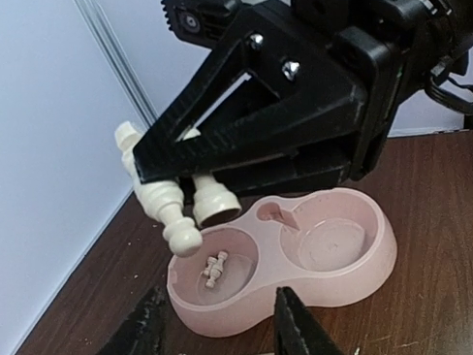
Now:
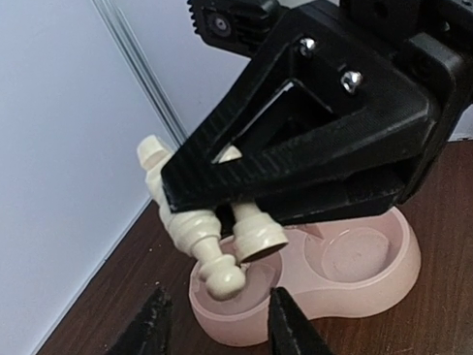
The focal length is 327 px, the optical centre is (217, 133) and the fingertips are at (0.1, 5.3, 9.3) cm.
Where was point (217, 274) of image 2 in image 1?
[178, 233]
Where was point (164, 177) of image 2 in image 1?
[135, 155]
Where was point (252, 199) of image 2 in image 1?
[209, 171]
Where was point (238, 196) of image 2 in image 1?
[195, 168]
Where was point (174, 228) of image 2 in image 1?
[145, 197]
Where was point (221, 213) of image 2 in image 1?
[184, 186]
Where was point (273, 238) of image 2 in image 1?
[228, 203]
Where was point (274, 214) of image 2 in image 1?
[230, 186]
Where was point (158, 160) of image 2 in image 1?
[131, 142]
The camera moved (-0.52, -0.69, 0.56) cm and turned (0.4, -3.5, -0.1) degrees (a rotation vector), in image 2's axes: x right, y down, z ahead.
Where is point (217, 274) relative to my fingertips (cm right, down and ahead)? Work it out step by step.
Same point in image 1: (178, 233)
Lens distortion: too large to triangulate
Depth ≈ 8.4 cm
Right of the camera ≈ 0.0 cm
Down from the camera ≈ 3.9 cm
Offset = (right, down, depth) - fingertips = (0.0, 3.9, 8.4) - (0.1, 5.3, 9.3) = (-0.1, -1.4, -0.9) cm
Between the fingers? maybe
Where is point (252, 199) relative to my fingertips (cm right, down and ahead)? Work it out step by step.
Same point in image 1: (209, 171)
Lens distortion: small
With the camera's turn undone = (209, 171) rotated by (-0.4, 3.5, 0.1) degrees = (229, 173)
Shift in y = 173 - 199 = -26 px
Pixels from centre = 173 - 133 = 40 px
Depth = (focal length * move down - pixels from centre * move ahead) / shift = (327 * (-0.69) - 40 * 0.56) / (-26) = (-225.63 - 22.4) / (-26) = -248.03 / (-26) = 9.5 cm
Right of the camera = (x - centre x) * depth / focal length = (252 - 217) * 9.5 / 327 = 1.0 cm
Down from the camera = (y - centre y) * depth / focal length = (199 - 133) * 9.5 / 327 = 1.9 cm
Offset = (right, down, depth) - fingertips = (1.0, 1.9, 9.5) - (0.1, 5.3, 9.3) = (0.9, -3.4, 0.2) cm
Between the fingers? no
